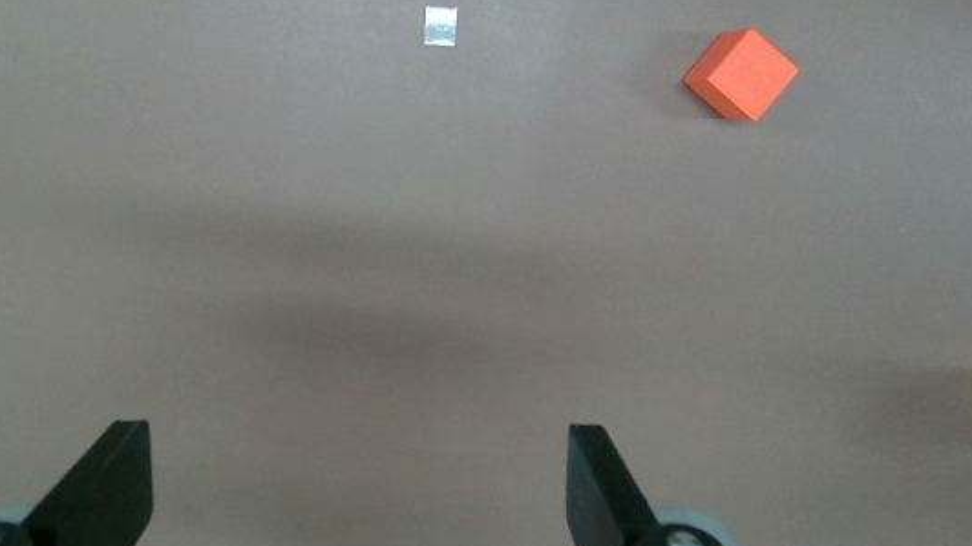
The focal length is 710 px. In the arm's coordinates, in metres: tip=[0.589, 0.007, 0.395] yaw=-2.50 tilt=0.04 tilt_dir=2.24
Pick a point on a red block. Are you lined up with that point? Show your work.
Red block: at (742, 73)
Spot straight below the gripper: (393, 184)
Offset right in the image ≈ 0.255 m
Offset up in the image ≈ 0.084 m
Image right, in the arm's axes = (cos(yaw), sin(yaw)) = (cos(-2.50), sin(-2.50)) = (-0.801, -0.598)
Image up, in the arm's axes = (-sin(yaw), cos(yaw)) = (0.598, -0.801)
Move = offset right × image right + offset up × image up = 0.255 × (-0.801, -0.598) + 0.084 × (0.598, -0.801) = (-0.154, -0.220) m
Target = tip + move = (0.589, 0.007) + (-0.154, -0.220) = (0.435, -0.213) m
Length of the move = √((-0.154)² + (-0.220)²) = 0.269 m
Lined up (within 0.02 m)? 0.269 ≥ 0.02, so no
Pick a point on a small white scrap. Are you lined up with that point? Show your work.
Small white scrap: at (439, 17)
Spot straight below the gripper: (393, 184)
Offset right in the image ≈ 0.039 m
Offset up in the image ≈ 0.131 m
Image right, in the arm's axes = (cos(yaw), sin(yaw)) = (cos(-2.50), sin(-2.50)) = (-0.801, -0.598)
Image up, in the arm's axes = (-sin(yaw), cos(yaw)) = (0.598, -0.801)
Move = offset right × image right + offset up × image up = 0.039 × (-0.801, -0.598) + 0.131 × (0.598, -0.801) = (0.047, -0.128) m
Target = tip + move = (0.589, 0.007) + (0.047, -0.128) = (0.636, -0.121) m
Length of the move = √(0.047² + (-0.128)²) = 0.136 m
Lined up (within 0.02 m)? 0.136 ≥ 0.02, so no
